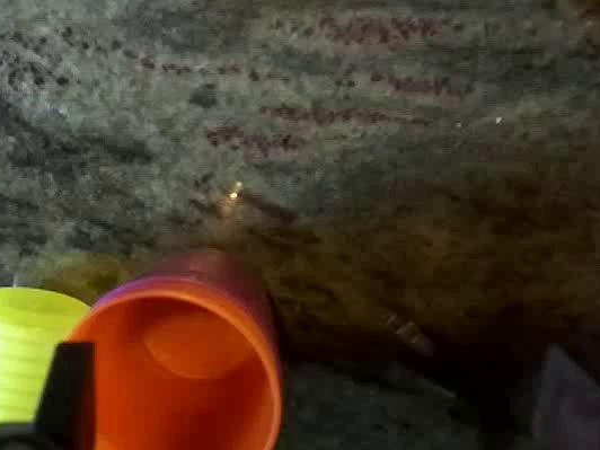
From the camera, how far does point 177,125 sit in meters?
0.346

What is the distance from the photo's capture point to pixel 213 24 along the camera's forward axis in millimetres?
337

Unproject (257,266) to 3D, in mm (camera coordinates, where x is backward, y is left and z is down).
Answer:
(-359, 19, 18)

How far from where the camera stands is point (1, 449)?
108 mm

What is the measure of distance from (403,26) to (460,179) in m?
0.065

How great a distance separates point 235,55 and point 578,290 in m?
0.168

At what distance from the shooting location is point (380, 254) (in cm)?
35.6

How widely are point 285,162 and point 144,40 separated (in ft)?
0.252

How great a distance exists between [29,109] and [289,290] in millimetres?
136

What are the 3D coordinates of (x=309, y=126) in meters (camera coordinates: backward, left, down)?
(-0.345, -0.003, -0.040)

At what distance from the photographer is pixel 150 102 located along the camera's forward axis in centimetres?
34.4

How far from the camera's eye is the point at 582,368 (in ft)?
0.509

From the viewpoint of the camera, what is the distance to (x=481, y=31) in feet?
1.101

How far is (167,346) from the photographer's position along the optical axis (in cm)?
34.8

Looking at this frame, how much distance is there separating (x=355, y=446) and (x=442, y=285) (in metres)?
0.083

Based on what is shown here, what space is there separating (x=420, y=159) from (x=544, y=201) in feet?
0.167

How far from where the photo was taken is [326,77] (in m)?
0.341

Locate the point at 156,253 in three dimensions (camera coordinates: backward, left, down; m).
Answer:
(-0.359, 0.063, 0.012)
